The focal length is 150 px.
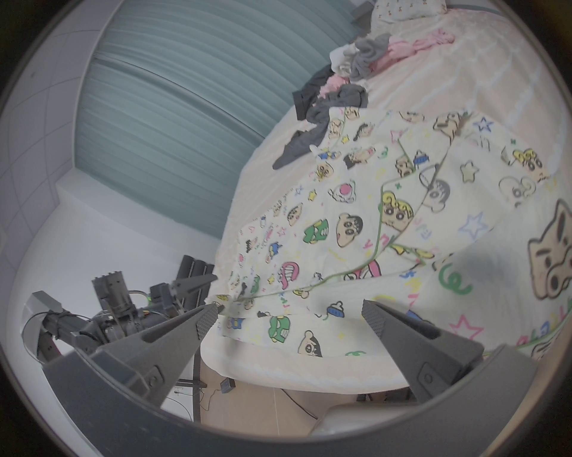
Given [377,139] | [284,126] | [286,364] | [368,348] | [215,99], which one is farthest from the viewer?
[215,99]

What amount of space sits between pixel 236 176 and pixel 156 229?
1.353m

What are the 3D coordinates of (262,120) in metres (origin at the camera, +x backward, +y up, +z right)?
(-1.282, 1.036, -0.216)

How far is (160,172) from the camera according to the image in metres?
1.469

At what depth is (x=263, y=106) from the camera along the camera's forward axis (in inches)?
46.98

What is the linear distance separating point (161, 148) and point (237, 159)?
2.935 ft

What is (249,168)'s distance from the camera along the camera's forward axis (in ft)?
3.461

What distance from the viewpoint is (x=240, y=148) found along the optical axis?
1.472 metres

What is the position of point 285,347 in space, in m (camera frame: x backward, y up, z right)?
(-0.174, -0.158, 0.000)

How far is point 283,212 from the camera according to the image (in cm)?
35.3

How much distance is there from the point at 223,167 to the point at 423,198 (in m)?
1.823

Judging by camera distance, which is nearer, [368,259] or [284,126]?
[368,259]

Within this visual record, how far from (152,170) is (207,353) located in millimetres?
2036

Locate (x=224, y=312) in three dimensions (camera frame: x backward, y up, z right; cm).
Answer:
(-30.1, -18.4, -13.4)

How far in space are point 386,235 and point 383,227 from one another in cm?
1.0

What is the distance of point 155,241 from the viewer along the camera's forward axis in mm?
1677

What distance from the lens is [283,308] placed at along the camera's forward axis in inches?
7.93

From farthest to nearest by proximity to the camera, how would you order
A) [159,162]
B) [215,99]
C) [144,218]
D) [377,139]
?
[144,218] > [159,162] > [215,99] > [377,139]

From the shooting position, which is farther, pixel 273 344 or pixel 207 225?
pixel 207 225

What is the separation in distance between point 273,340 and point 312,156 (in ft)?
1.305

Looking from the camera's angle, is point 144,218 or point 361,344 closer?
point 361,344

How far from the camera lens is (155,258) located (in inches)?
62.87

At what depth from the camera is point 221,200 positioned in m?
1.905
